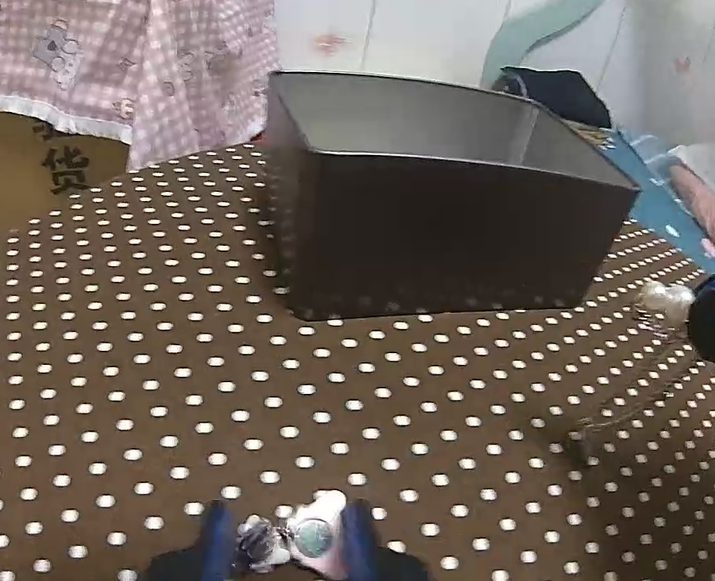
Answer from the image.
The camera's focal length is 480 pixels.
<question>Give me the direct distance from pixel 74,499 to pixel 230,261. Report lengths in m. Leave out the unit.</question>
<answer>0.119</answer>
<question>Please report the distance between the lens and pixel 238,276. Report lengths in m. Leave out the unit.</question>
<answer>0.196</answer>
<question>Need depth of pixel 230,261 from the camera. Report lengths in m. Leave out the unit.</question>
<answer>0.204</answer>
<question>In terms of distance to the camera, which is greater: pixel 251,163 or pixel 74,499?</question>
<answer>pixel 251,163</answer>
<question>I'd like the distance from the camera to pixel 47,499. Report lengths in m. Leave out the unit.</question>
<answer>0.110</answer>
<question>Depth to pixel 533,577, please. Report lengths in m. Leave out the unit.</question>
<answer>0.119</answer>
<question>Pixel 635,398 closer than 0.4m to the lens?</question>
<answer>Yes</answer>
